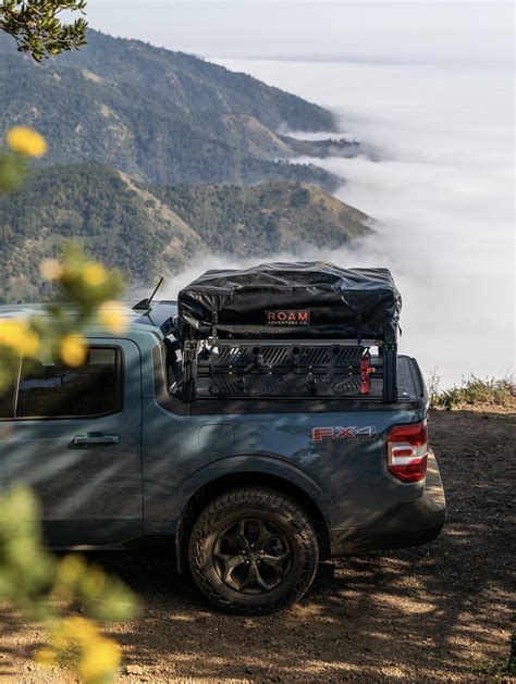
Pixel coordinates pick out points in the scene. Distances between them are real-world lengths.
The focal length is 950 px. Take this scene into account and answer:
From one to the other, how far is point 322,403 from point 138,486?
1.15 meters

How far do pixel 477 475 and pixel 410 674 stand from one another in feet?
12.1

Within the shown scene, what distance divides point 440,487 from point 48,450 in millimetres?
2390

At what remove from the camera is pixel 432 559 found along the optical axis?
644cm

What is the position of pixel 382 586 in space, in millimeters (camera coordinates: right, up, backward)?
(793, -1559, -6020)

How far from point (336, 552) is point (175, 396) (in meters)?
1.31

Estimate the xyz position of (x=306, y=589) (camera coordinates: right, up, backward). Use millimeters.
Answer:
(281, -1440, -5488)

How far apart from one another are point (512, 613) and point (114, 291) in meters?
4.25

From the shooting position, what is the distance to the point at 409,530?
5.45 metres

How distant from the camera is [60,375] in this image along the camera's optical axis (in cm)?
536

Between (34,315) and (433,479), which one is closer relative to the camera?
(34,315)

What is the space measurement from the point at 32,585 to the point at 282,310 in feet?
10.1

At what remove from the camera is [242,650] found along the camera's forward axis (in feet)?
16.8

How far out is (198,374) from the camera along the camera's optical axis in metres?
5.43

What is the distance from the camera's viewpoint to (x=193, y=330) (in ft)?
17.5

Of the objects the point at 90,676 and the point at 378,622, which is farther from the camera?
the point at 378,622

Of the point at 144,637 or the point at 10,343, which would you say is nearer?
the point at 10,343

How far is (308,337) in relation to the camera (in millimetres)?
5332

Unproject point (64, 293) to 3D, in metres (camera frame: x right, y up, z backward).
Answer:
(-0.46, 0.12, -2.27)

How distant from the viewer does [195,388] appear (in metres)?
5.39

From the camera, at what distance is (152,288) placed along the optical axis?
225 inches
